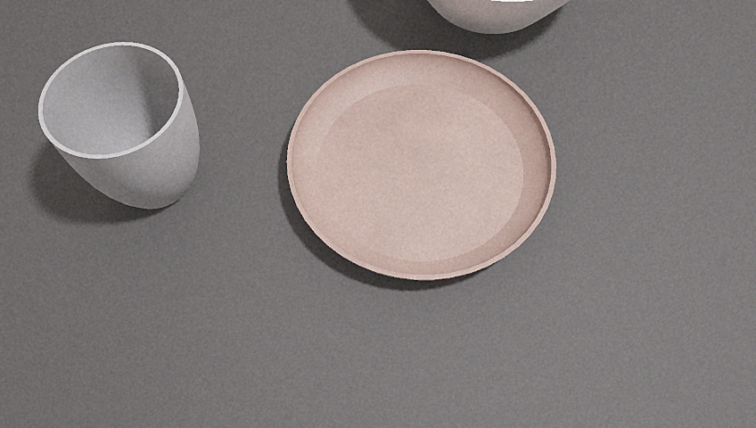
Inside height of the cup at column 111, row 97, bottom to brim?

3.2 inches

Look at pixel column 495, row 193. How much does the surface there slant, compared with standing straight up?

90°

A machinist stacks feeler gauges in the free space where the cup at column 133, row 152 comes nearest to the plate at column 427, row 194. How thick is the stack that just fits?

2.1 inches

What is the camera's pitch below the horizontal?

63°

